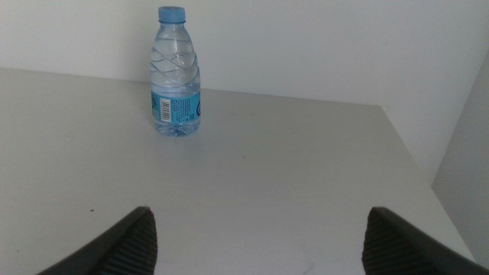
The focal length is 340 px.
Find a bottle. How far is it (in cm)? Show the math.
Pixel: (176, 72)
Edge pixels: (150, 71), (199, 71)
Span in the image = 199 - 150 = 49 px
Actual span ≈ 6.4 cm
Depth = focal length · actual span / span in the image = 340 · 6.4 / 49 = 44.4 cm
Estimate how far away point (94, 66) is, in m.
0.649
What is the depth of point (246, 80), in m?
0.641
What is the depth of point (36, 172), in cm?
39.7
